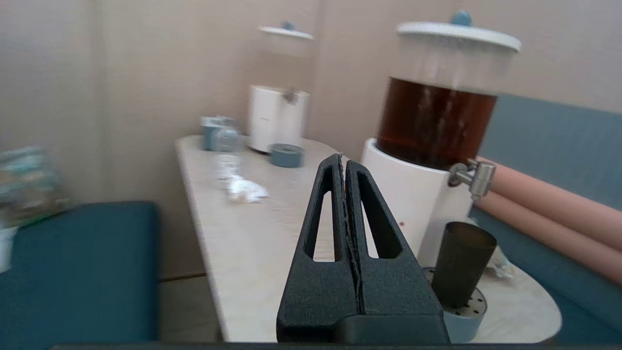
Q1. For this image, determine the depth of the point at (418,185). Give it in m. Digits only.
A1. 0.52

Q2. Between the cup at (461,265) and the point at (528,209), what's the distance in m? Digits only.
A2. 1.11

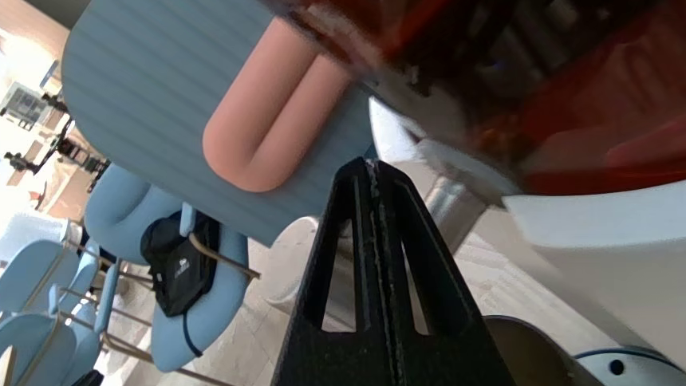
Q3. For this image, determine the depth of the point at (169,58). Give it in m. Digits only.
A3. 1.07

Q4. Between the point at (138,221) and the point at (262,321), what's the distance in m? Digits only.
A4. 0.67

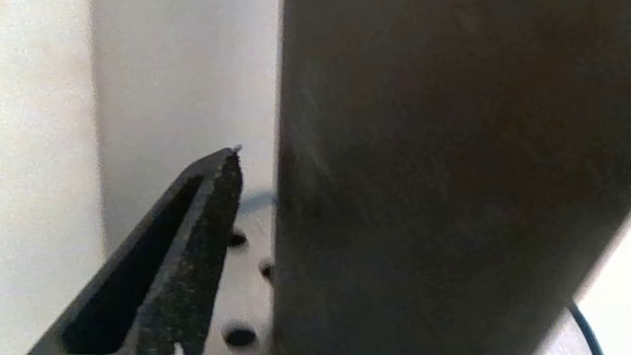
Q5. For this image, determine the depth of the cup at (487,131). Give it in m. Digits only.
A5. 0.08

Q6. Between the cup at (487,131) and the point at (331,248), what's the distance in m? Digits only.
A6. 0.04

